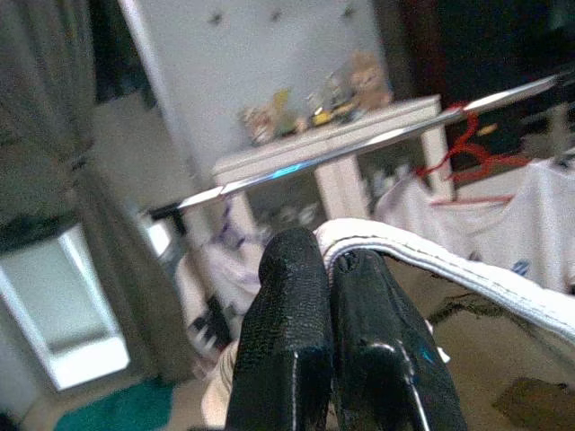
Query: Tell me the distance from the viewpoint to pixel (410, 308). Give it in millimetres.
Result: ~69 millimetres.
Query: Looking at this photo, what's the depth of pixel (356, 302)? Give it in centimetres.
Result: ~6.8 centimetres.
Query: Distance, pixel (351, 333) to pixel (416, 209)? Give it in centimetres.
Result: ~69.9 centimetres.
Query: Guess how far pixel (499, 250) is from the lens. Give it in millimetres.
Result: ~674 millimetres.
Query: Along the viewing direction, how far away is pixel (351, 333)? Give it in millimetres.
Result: ~63 millimetres.
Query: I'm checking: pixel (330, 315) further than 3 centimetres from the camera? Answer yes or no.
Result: Yes.
